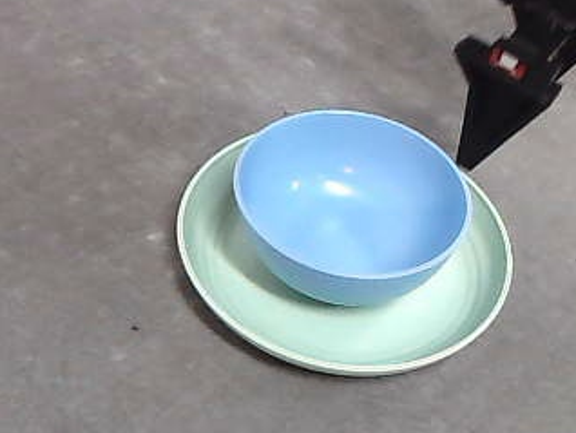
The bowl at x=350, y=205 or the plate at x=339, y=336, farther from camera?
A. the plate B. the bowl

B

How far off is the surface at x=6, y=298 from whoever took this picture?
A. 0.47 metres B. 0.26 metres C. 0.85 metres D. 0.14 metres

A

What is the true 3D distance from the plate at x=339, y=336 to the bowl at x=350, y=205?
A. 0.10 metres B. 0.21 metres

A

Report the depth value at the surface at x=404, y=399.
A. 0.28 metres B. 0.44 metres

B

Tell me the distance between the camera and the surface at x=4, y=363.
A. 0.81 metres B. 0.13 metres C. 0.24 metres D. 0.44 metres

D

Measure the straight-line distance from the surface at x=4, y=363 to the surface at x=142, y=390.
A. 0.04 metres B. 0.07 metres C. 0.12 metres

B

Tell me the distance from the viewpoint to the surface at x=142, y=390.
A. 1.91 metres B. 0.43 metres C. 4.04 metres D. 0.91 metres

B

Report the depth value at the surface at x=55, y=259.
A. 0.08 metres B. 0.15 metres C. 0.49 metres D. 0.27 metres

C

